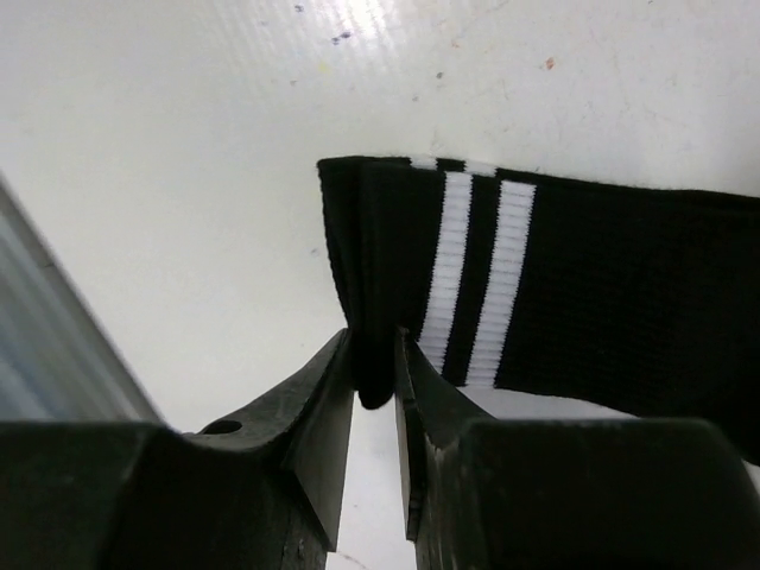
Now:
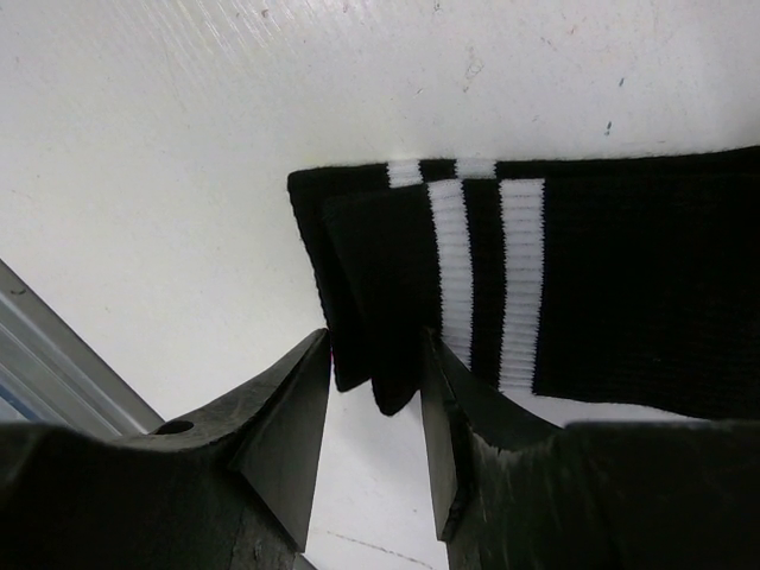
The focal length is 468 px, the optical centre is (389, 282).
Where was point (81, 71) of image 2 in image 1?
[145, 100]
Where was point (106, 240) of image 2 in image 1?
[133, 231]
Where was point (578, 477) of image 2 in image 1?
on the gripper
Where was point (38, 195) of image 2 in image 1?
[86, 187]
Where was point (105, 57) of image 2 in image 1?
[166, 93]
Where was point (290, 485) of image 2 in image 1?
on the gripper
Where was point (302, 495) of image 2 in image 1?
on the gripper
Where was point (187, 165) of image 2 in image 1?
[212, 182]
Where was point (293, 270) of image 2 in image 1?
[283, 276]
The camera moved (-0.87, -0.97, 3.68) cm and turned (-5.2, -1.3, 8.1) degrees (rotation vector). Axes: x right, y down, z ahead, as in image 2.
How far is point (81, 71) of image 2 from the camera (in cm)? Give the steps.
Same point in image 1: (145, 100)
Lens distortion: small
Without the rotation = (145, 100) rotated by (5.2, 1.3, -8.1) degrees = (123, 89)
Disparity in x = 123 - 81 = 42 px
Pixels from centre = 123 - 389 = -266 px
Depth = (focal length × move right - pixels from centre × move ahead) / disparity = (468 × (-0.87) - (-266) × 3.68) / 42 = (-407.16 - (-978.88)) / 42 = 571.72 / 42 = 13.6 cm
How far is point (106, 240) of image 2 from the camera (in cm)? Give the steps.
Same point in image 1: (133, 231)
Lens distortion: small
Without the rotation = (133, 231) rotated by (5.2, 1.3, -8.1) degrees = (136, 225)
Disparity in x = 136 - 106 = 30 px
Pixels from centre = 136 - 389 = -253 px
Depth = (focal length × move right - pixels from centre × move ahead) / disparity = (468 × (-0.87) - (-253) × 3.68) / 30 = (-407.16 - (-931.04)) / 30 = 523.88 / 30 = 17.5 cm
